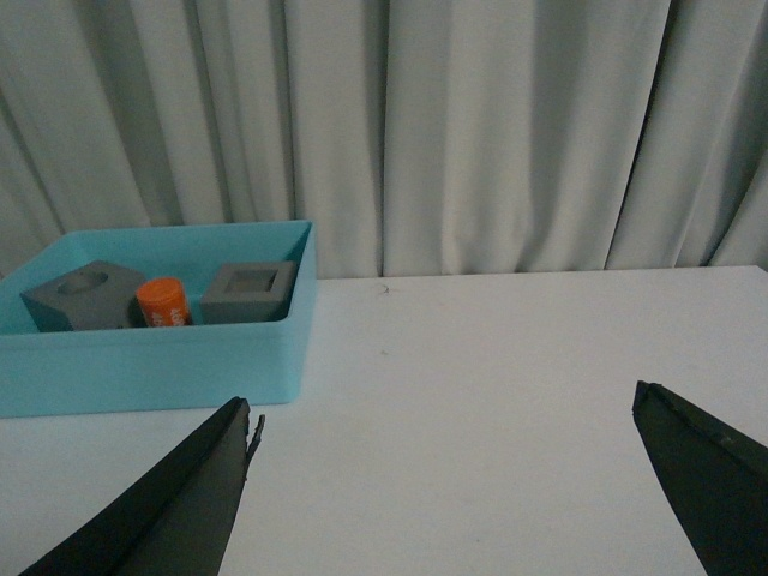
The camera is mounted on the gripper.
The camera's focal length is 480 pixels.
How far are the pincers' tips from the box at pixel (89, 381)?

I estimate 0.449m.

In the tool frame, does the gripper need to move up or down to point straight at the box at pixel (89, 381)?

The gripper should go down.

